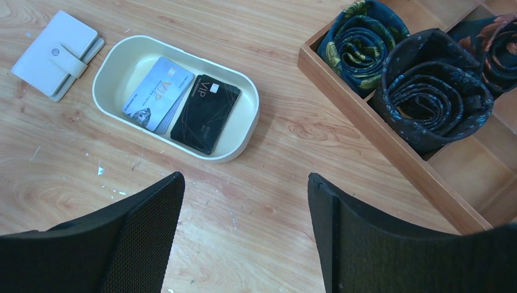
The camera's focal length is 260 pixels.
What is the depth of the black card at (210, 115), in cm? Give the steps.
Real size: about 5.4 cm
Opposite edges: (185, 104), (225, 123)
Apparent size = sqrt((225 - 185)^2 + (123 - 104)^2) = 44 px
Distance = focal length * real size / apparent size = 260 * 5.4 / 44 = 31.9 cm
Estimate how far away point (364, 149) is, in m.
0.302
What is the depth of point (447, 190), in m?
0.240
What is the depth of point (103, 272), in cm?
7.1
